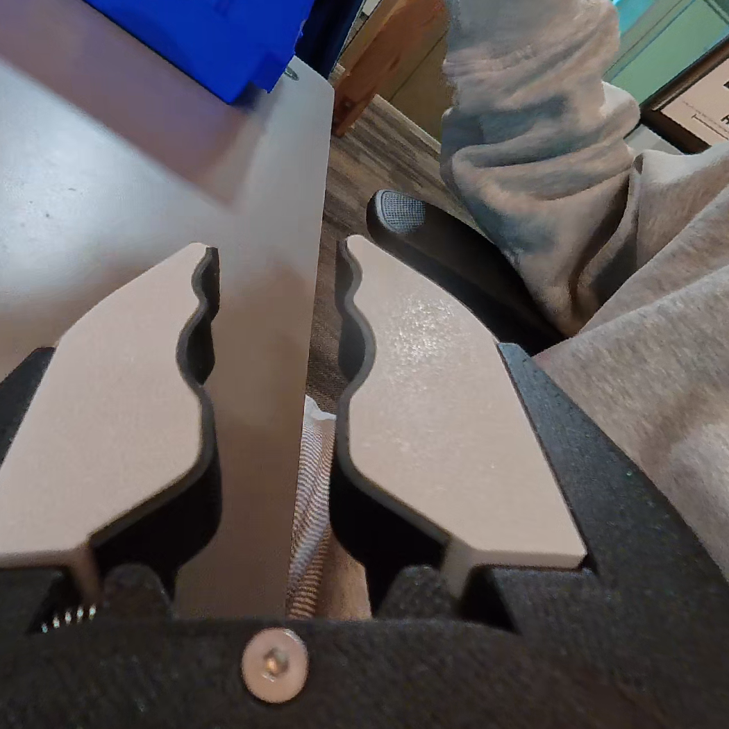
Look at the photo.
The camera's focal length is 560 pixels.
Question: How far from the grey sleeve at x=534, y=86 is pixel x=220, y=379?
[a] 13.4 cm
[b] 27.2 cm
[c] 6.6 cm
[d] 55.4 cm
Answer: [b]

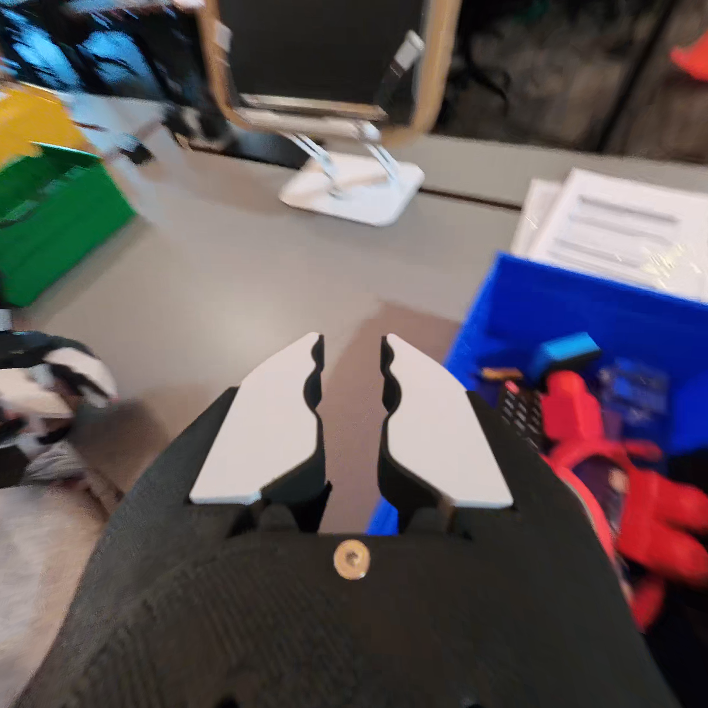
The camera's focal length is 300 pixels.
Question: How far from the white stand at x=356, y=187 is the small blue block at x=567, y=350?
[a] 89.7 cm
[b] 42.3 cm
Answer: [b]

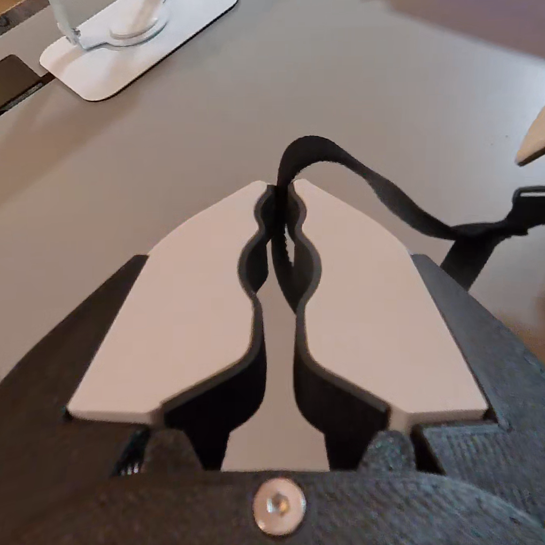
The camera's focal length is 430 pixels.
Question: How far from the grey table at x=329, y=60 is pixel x=181, y=262?
[a] 18.5 cm
[b] 37.2 cm
[c] 9.2 cm
[d] 74.6 cm
Answer: [b]

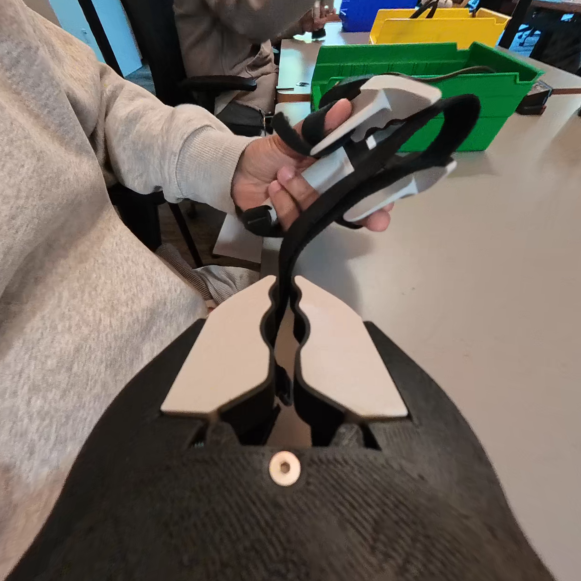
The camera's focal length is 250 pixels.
Question: How far from the pale table at x=474, y=301 is pixel x=219, y=156?
[a] 27.6 cm
[b] 19.3 cm
Answer: [a]

